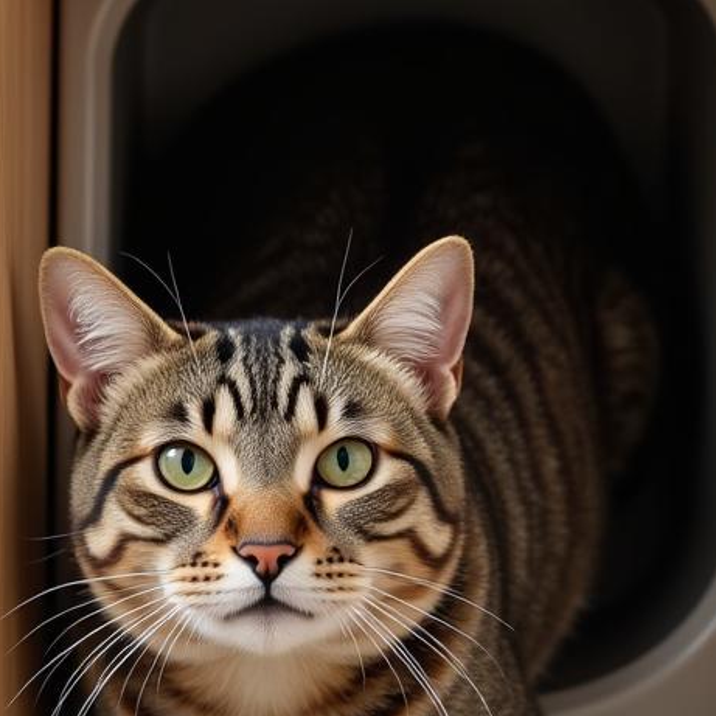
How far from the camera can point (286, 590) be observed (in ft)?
3.23

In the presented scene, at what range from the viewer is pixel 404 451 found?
1.10 meters

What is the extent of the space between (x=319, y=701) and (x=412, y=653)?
0.07 meters

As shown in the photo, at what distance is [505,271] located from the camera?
4.84 ft

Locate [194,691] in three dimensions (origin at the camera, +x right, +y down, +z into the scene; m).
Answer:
(-0.10, 0.21, 1.10)

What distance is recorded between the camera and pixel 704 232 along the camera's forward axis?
1.47m

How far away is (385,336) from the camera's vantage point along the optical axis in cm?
113

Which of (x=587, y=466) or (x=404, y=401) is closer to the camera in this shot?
(x=404, y=401)

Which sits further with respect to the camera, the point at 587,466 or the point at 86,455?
the point at 587,466

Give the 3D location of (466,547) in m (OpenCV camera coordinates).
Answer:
(0.07, 0.13, 1.18)

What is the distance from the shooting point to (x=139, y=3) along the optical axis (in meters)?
1.40

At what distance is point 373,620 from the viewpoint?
104 centimetres

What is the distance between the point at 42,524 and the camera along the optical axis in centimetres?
116

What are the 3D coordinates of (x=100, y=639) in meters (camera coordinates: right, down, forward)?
(-0.17, 0.19, 1.15)

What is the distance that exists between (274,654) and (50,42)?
459mm

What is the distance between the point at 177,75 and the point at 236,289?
300 millimetres

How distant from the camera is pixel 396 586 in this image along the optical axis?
108 centimetres

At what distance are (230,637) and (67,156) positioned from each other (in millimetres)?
386

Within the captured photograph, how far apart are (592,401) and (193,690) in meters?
0.57

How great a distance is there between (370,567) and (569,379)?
510mm
